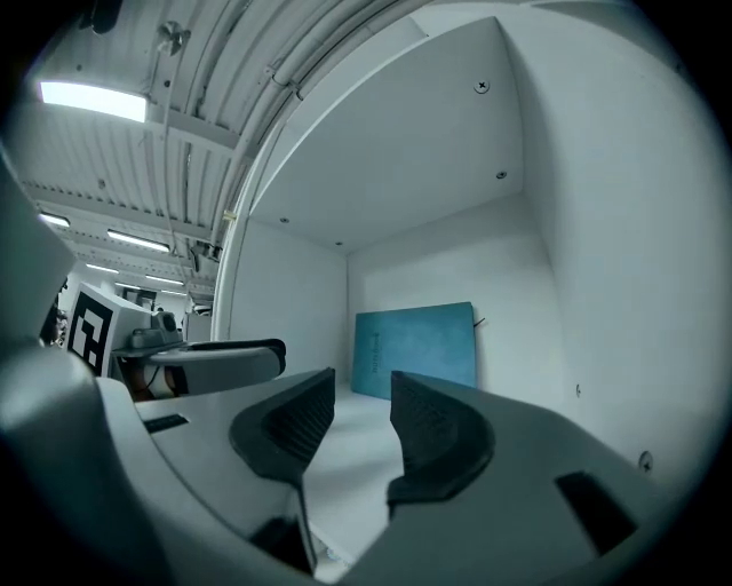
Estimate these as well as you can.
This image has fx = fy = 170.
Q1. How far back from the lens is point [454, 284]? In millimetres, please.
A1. It's about 254 millimetres away.

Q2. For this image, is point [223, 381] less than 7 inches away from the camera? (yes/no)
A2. Yes.

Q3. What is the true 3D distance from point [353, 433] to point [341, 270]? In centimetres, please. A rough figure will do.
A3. That's roughly 33 centimetres.

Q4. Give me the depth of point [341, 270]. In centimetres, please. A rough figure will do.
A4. Maybe 41 centimetres.

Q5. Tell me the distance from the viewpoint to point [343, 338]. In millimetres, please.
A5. Point [343, 338] sits about 375 millimetres away.

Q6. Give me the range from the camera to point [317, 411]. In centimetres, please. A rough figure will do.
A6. Estimated at 7 centimetres.

